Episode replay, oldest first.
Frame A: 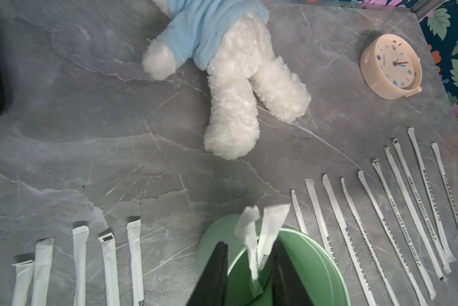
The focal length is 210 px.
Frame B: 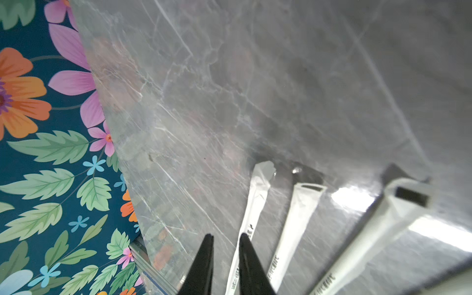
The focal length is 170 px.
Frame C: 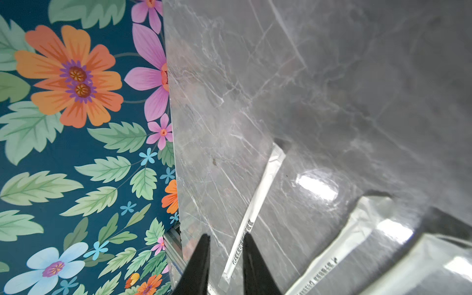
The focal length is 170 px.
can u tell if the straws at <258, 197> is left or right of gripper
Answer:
Right.
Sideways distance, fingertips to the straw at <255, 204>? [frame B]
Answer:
2.0 cm to the right.
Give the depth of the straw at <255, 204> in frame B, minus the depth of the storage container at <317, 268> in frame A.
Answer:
-4.8 cm.
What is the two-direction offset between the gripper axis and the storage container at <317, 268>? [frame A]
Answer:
5.2 cm to the right / 8.0 cm down.
